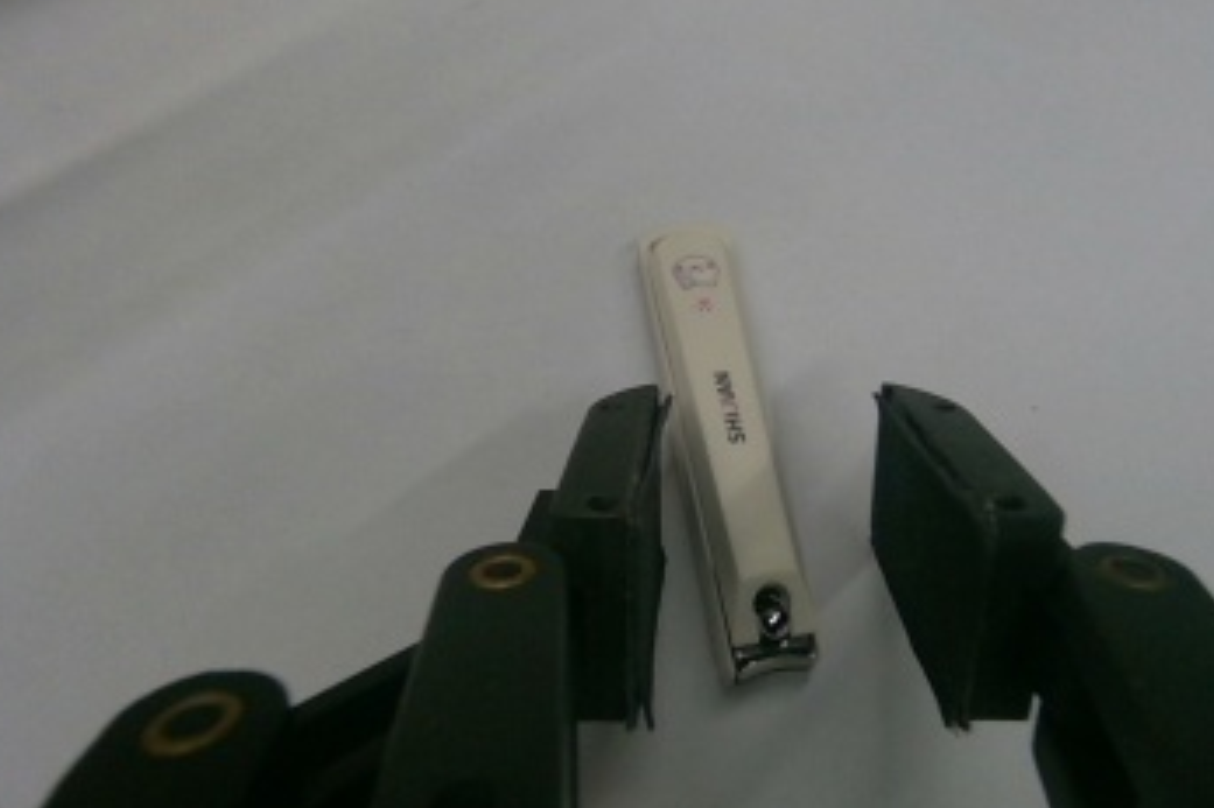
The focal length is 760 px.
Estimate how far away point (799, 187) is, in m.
0.14
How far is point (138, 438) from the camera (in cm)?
11.1
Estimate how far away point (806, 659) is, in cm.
9.8
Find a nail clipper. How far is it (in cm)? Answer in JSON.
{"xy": [729, 449], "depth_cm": 10.4}
